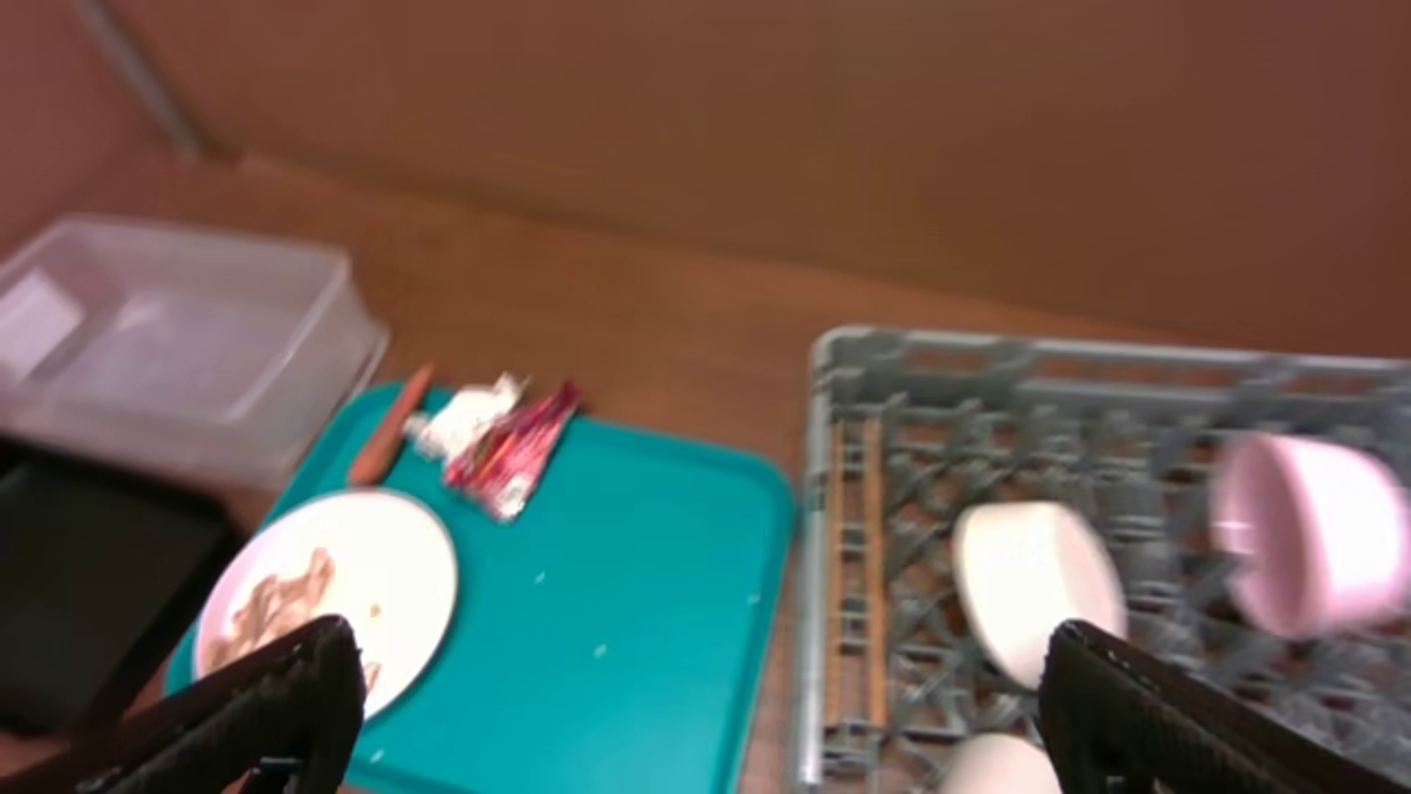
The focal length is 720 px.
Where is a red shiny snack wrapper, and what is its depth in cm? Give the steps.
Location: (497, 473)
Edge pixels: (474, 499), (580, 393)
Span in pixels = √((580 - 474)² + (499 - 393)²) = 150 px
Actual span ≈ 12.3 cm
Distance from the camera = focal length · actual span / span in pixels = 720 · 12.3 / 150 = 59.0 cm
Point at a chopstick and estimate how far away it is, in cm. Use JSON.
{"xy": [874, 510], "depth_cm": 54.3}
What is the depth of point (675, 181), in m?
0.72
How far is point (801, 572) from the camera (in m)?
0.54
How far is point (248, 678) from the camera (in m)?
0.07
